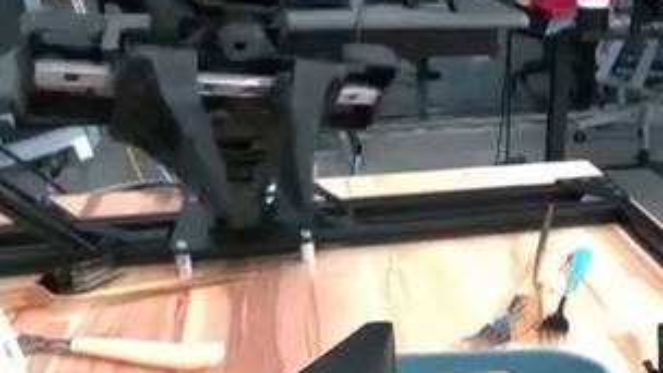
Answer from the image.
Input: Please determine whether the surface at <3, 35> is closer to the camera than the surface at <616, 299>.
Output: no
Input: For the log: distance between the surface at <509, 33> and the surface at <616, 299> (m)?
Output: The surface at <616, 299> lies at a distance from the surface at <509, 33> of about 0.644 m.
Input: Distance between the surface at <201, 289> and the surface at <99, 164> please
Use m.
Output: distance from the surface at <201, 289> to the surface at <99, 164> is roughly 1.714 m
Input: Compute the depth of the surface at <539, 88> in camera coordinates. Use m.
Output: From the lens, the surface at <539, 88> is about 3.502 m away.
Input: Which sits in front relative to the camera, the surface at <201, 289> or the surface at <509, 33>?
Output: Depth-wise, of the surface at <201, 289> and the surface at <509, 33>, the nearer is the surface at <201, 289>.
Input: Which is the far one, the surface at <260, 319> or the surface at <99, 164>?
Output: Looking at the surface at <260, 319> and the surface at <99, 164>, the one further back is the surface at <99, 164>.
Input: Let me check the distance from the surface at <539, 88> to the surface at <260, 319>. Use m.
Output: The vector from the surface at <539, 88> to the surface at <260, 319> has a length of 3.200 m.
